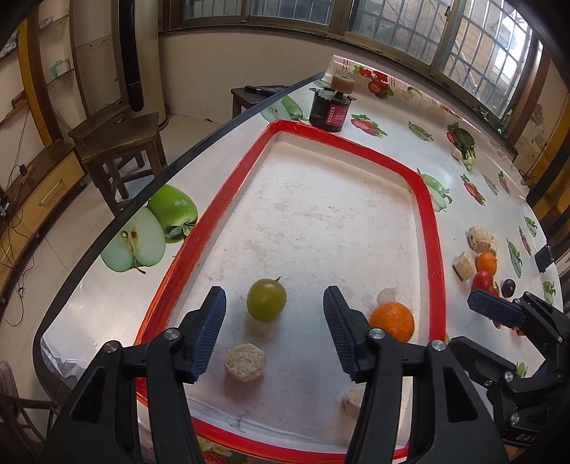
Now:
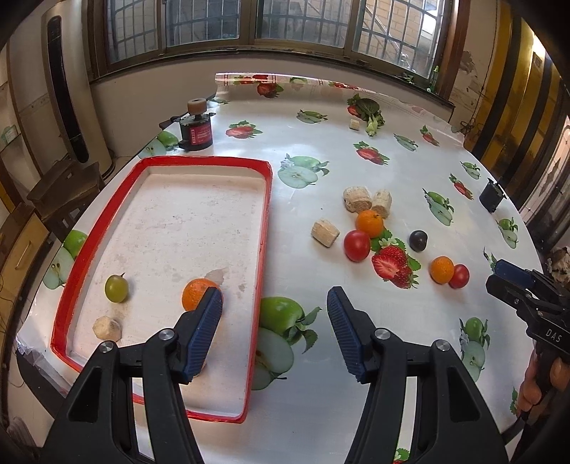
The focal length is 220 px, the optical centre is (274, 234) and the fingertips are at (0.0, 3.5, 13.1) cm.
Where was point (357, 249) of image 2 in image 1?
[484, 289]
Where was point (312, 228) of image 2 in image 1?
[457, 260]
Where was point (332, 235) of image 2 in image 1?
[474, 272]
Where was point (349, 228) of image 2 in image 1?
[475, 266]
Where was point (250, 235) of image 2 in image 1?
[411, 253]
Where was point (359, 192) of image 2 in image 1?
[485, 233]
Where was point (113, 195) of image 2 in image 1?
[245, 154]
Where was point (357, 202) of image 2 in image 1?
[482, 243]
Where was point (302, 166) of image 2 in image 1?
[432, 187]
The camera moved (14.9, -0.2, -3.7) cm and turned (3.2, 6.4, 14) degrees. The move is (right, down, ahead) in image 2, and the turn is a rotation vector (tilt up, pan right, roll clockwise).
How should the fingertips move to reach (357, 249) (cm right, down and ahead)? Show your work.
In image 1: (484, 289)
Lens distortion: too large to triangulate
Depth ≈ 22.1 cm
Right of the camera ≈ 8.8 cm
Down from the camera ≈ 1.6 cm
From the fingertips = (right, down, depth) - fingertips = (8.8, 1.6, 22.1) - (0.0, 3.5, 13.1) = (8.8, -1.9, 9.0) cm
If I closed now, would that point be between the fingertips? no
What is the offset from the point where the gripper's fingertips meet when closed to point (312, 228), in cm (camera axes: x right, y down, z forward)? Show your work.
In image 1: (457, 260)
Lens distortion: too large to triangulate
Depth ≈ 24.0 cm
Right of the camera = (x - centre x) × depth / focal length = (312 - 274) × 24.0 / 220 = 4.1 cm
Down from the camera = (y - centre y) × depth / focal length = (228 - 234) × 24.0 / 220 = -0.7 cm
From the fingertips = (right, down, depth) - fingertips = (4.1, -0.7, 24.0) - (0.0, 3.5, 13.1) = (4.1, -4.2, 10.9) cm
If I closed now, would that point be between the fingertips? no
